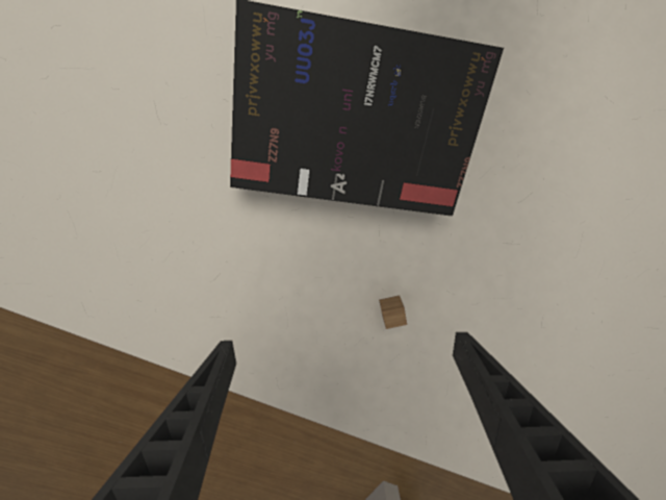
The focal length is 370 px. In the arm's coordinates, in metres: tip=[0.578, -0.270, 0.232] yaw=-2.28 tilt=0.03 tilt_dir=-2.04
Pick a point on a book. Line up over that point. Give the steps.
Book: pixel (354, 108)
Spot straight below the gripper: (328, 205)
Error right in the picture ≈ 0.020 m
Error up in the picture ≈ 0.081 m
Picture right, in the arm's axes = (cos(yaw), sin(yaw)) = (cos(-2.28), sin(-2.28)) = (-0.651, -0.759)
Picture up, in the arm's axes = (-sin(yaw), cos(yaw)) = (0.759, -0.651)
Move = error right × picture right + error up × picture up = 0.020 × (-0.651, -0.759) + 0.081 × (0.759, -0.651) = (0.048, -0.068) m
Target = tip + move = (0.578, -0.270) + (0.048, -0.068) = (0.626, -0.338) m
Length of the move = √(0.048² + (-0.068)²) = 0.083 m
Lined up before the move (within 0.02 m)? 0.083 ≥ 0.02, so no
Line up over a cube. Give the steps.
Cube: pixel (392, 311)
Spot straight below the gripper: (328, 205)
Error right in the picture ≈ 0.056 m
Error up in the picture ≈ -0.099 m
Picture right, in the arm's axes = (cos(yaw), sin(yaw)) = (cos(-2.28), sin(-2.28)) = (-0.651, -0.759)
Picture up, in the arm's axes = (-sin(yaw), cos(yaw)) = (0.759, -0.651)
Move = error right × picture right + error up × picture up = 0.056 × (-0.651, -0.759) + (-0.099) × (0.759, -0.651) = (-0.112, 0.022) m
Target = tip + move = (0.578, -0.270) + (-0.112, 0.022) = (0.466, -0.248) m
Length of the move = √((-0.112)² + 0.022²) = 0.114 m
Lined up before the move (within 0.02 m)? 0.114 ≥ 0.02, so no
